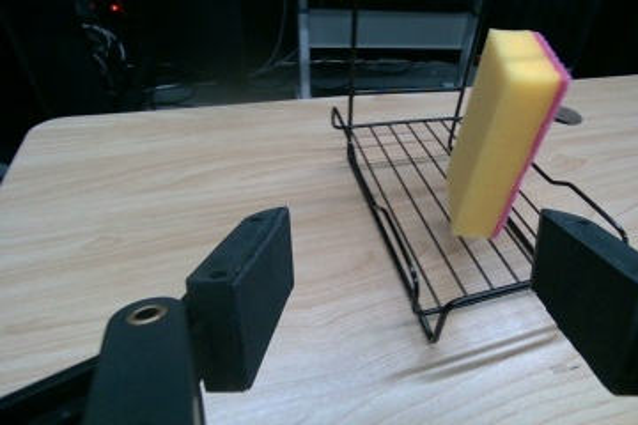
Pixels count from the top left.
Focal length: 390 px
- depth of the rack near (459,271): 27.2 cm
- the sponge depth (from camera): 17.9 cm
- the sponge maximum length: 12.2 cm
